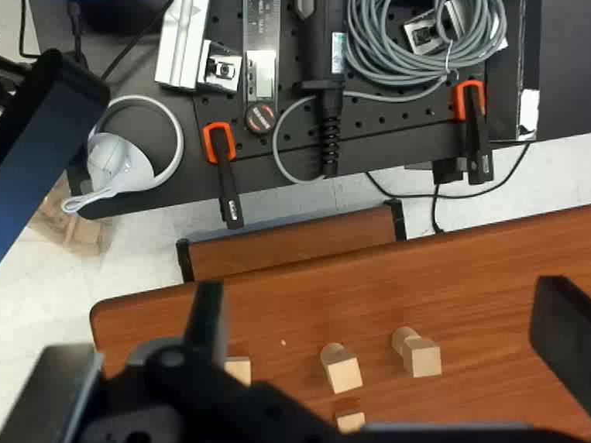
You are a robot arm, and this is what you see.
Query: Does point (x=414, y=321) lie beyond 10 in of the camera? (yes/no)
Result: yes
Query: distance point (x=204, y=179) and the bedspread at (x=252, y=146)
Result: I can't tell, because I don't see any bedspread.
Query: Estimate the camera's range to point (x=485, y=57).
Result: Depth: 23.0 in.
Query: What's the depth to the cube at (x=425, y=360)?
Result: Depth: 22.4 in.
